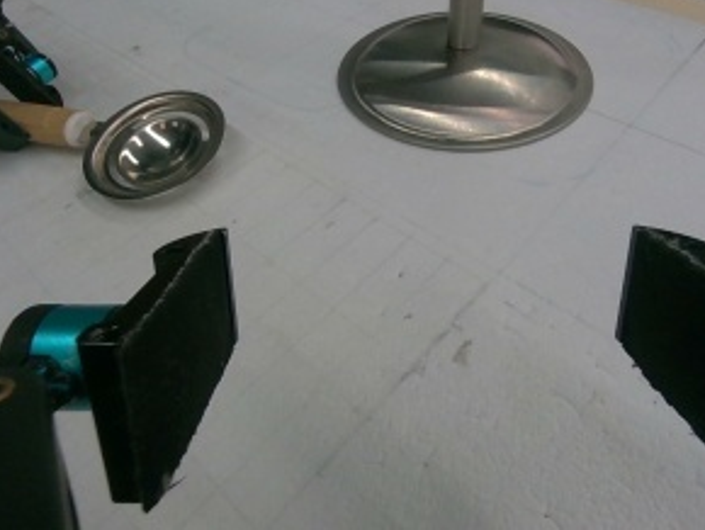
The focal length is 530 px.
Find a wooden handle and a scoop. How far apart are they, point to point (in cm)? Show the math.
Wooden handle: at (59, 125), depth ≈ 27.5 cm
Scoop: at (154, 144), depth ≈ 26.8 cm
Offset in the image plane ≈ 5.4 cm
Depth offset = 27.5 - 26.8 = 0.7 cm
Distance = √(offset in the image plane² + depth offset²) = √(5.4² + 0.7²) = 5.4 cm
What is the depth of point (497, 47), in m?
0.312
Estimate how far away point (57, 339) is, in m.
0.071
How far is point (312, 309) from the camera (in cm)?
20.7
